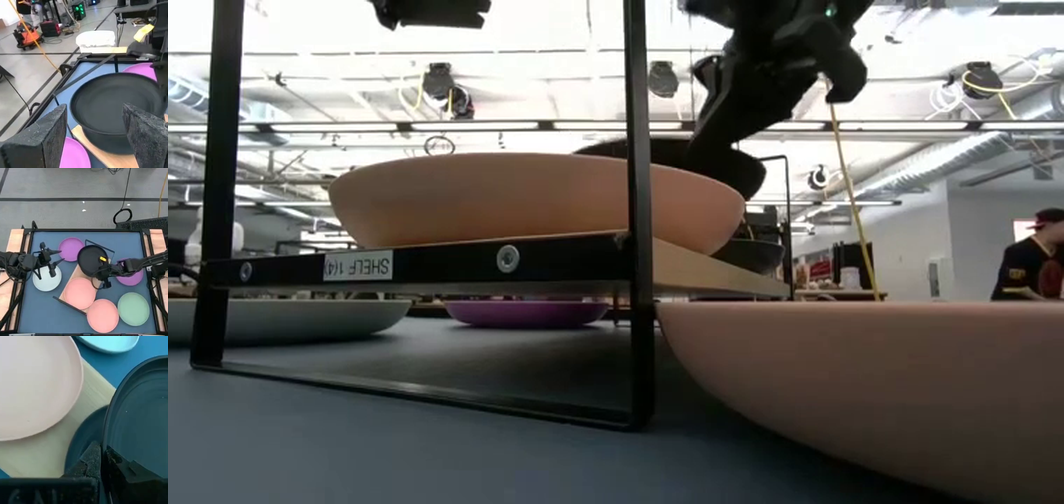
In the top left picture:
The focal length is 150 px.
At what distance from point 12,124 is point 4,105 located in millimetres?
502

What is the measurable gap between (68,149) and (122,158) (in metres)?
0.152

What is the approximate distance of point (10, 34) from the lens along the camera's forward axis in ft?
17.249

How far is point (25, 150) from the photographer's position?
0.147ft

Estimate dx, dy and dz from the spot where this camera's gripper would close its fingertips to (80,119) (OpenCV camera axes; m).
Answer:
(-0.017, 0.052, 0.200)

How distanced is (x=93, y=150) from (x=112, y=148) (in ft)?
0.182

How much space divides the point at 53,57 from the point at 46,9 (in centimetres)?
211.4

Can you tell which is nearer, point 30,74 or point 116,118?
point 116,118

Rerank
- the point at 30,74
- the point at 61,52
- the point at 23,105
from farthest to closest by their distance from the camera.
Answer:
the point at 61,52 > the point at 30,74 > the point at 23,105

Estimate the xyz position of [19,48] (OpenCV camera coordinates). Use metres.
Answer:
(-1.724, -0.958, 4.037)

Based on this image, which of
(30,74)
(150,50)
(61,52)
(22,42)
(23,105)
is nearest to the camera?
(150,50)

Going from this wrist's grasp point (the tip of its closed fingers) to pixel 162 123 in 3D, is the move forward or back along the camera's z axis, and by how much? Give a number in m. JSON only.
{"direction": "back", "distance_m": 0.036}

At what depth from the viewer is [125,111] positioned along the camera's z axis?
101 mm

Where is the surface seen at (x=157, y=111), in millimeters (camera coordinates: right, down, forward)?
(141, 53, 291)

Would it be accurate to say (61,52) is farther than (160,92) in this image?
Yes

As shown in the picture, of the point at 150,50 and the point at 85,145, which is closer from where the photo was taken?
the point at 150,50

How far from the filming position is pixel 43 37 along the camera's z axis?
4273mm

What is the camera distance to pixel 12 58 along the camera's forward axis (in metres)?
3.616

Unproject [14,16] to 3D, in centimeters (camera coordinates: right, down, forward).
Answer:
(-258.3, -251.1, 558.7)

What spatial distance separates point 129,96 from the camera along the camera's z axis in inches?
13.81

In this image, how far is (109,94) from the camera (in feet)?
1.214

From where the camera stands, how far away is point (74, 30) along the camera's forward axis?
4226 millimetres

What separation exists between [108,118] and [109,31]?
158.3 cm

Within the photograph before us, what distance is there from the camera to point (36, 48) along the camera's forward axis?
378.9 cm

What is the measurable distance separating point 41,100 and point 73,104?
71.32 inches

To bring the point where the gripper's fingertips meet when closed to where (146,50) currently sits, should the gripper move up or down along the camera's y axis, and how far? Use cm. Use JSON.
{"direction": "up", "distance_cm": 8.1}

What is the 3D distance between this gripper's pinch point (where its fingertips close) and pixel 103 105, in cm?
24.4
